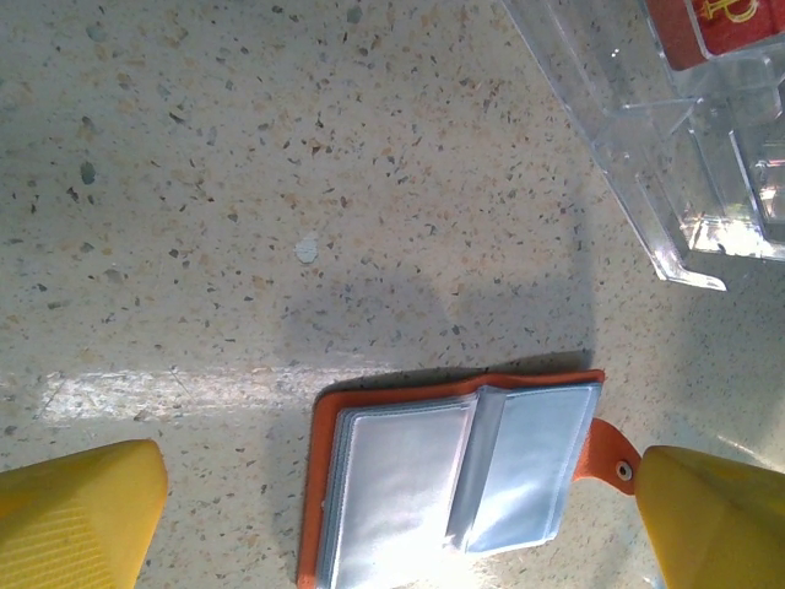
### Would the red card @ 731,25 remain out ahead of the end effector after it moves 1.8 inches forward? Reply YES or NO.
YES

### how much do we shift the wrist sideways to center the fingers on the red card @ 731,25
Right 4 inches

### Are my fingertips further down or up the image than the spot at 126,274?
Down

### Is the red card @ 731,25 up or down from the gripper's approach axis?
Up

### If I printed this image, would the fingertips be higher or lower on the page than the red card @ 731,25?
Lower

